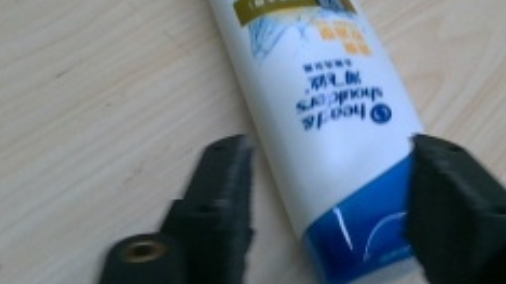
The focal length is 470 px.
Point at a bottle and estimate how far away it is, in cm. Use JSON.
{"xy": [336, 118], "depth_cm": 15.4}
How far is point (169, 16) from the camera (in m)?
0.219
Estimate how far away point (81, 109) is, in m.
0.190
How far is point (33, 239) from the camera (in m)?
0.162
